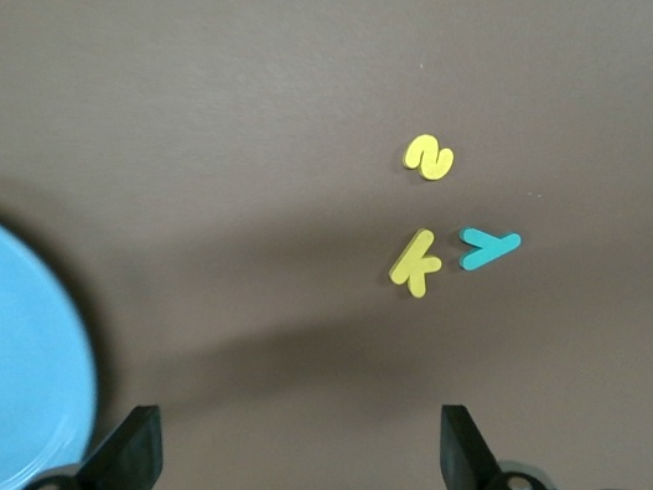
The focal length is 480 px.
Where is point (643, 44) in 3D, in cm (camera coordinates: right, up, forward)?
(17.3, 10.9, 25.5)

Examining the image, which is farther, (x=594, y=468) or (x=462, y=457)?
(x=594, y=468)

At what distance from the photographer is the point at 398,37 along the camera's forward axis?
0.244 metres

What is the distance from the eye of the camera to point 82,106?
0.786 feet

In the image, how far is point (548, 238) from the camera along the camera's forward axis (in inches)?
10.62

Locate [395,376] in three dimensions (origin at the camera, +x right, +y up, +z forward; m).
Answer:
(0.040, -0.075, 0.277)

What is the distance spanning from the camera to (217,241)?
0.256 meters

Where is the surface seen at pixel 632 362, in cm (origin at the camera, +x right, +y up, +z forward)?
(18.5, -7.1, 28.7)

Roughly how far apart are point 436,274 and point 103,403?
197mm

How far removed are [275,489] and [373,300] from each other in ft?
0.413

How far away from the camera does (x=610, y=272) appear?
0.276m

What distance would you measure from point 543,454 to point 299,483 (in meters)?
0.149

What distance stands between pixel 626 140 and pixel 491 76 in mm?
87

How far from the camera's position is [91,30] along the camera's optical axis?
0.234 metres

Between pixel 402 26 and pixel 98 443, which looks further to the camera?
pixel 98 443

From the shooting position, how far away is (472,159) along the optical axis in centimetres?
25.9

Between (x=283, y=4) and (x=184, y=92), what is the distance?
6.7cm

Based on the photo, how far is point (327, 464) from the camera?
0.283m

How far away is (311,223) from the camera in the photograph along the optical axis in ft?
0.846

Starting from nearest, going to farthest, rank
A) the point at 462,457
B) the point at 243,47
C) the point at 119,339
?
the point at 462,457, the point at 243,47, the point at 119,339

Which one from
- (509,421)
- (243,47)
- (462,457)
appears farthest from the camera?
(509,421)

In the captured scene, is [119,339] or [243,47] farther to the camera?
[119,339]

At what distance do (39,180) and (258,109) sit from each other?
117mm
